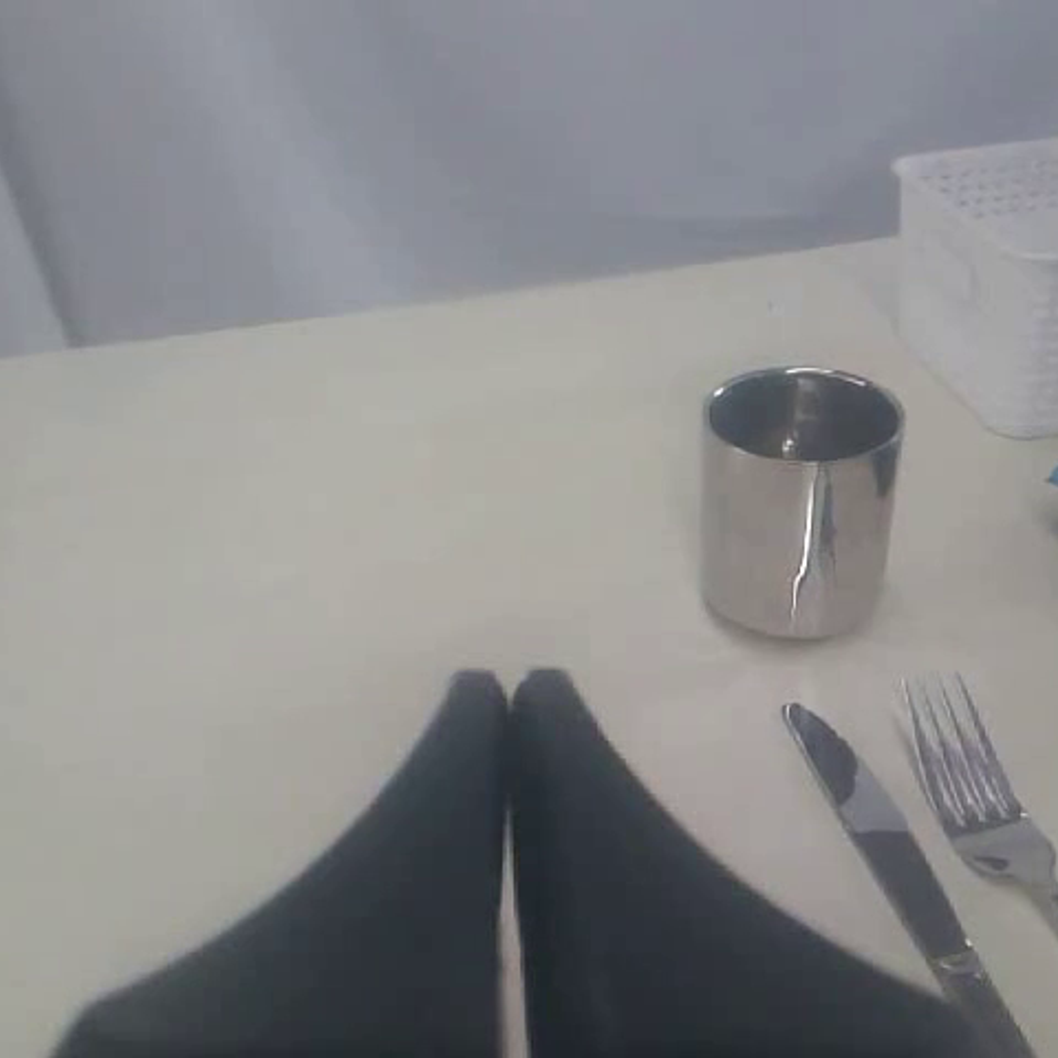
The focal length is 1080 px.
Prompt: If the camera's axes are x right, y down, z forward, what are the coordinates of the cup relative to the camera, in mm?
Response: (91, 6, 342)

